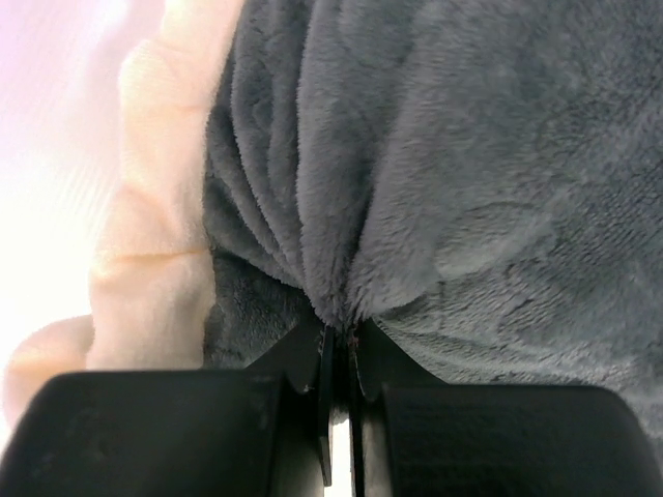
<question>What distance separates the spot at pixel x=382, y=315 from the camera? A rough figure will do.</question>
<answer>5in</answer>
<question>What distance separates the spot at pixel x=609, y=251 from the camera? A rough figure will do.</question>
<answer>5in</answer>
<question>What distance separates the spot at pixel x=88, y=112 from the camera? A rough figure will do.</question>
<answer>7in</answer>
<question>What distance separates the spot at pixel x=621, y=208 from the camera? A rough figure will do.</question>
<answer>5in</answer>
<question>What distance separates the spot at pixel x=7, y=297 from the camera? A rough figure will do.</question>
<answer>7in</answer>
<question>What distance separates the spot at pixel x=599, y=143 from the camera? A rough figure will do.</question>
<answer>5in</answer>
